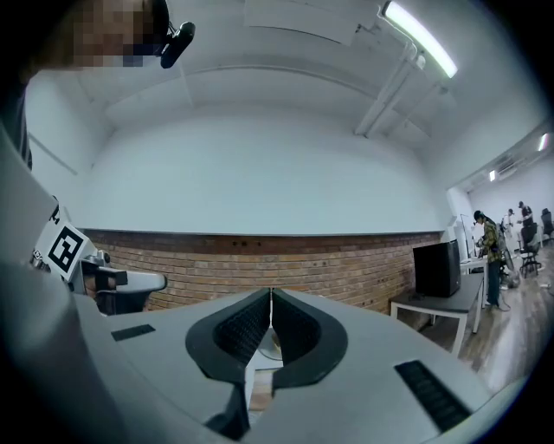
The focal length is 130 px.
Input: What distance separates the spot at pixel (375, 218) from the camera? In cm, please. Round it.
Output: About 111 centimeters.
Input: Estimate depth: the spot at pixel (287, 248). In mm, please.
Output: About 1056 millimeters.
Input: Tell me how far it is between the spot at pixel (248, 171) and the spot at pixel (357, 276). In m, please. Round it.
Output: About 1.36 meters.
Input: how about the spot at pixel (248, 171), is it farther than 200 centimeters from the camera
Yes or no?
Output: No.
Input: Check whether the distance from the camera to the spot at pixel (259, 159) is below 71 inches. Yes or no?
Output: Yes.
